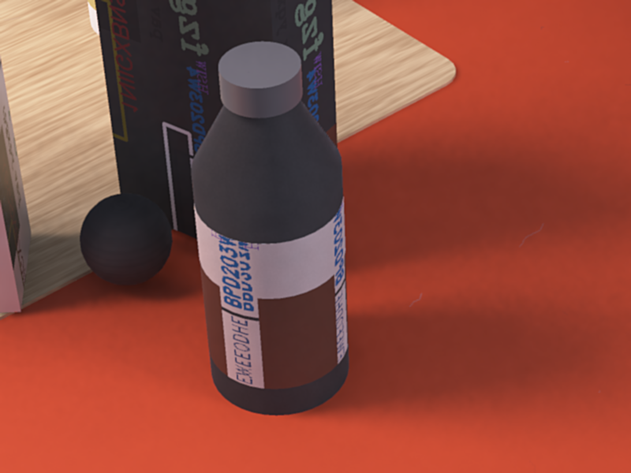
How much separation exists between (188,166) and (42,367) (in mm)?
108

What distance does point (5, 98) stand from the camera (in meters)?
0.782

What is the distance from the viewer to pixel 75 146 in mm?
887

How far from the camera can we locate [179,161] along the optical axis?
0.805 metres

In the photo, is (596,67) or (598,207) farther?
(596,67)

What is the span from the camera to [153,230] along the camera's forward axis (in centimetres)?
78.6

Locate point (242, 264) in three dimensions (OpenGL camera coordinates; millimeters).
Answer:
(-27, -11, -696)

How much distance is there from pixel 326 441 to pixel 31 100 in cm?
27.8

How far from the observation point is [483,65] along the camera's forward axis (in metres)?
0.931

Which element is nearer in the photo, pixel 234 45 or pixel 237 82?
pixel 237 82

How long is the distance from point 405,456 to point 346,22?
0.309 meters

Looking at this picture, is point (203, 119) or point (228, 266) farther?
point (203, 119)

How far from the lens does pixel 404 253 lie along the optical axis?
0.820 m

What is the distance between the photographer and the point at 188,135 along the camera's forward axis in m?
0.791

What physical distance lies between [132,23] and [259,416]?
0.564 feet

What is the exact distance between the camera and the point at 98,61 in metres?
0.943

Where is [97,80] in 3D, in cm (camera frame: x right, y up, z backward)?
(-10.9, 7.8, -92.9)
